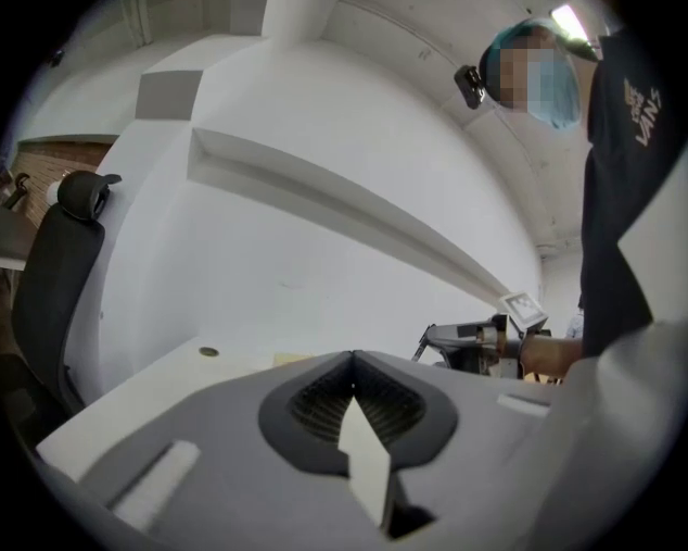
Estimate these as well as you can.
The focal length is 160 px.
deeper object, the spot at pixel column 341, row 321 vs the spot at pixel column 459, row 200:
spot at pixel column 459, row 200
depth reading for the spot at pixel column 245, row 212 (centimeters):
59
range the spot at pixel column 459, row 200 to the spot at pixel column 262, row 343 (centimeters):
126
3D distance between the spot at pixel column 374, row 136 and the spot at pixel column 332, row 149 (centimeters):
26
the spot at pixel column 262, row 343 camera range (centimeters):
57
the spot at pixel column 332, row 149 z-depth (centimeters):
55
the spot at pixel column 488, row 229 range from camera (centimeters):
92
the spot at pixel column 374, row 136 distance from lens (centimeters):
63
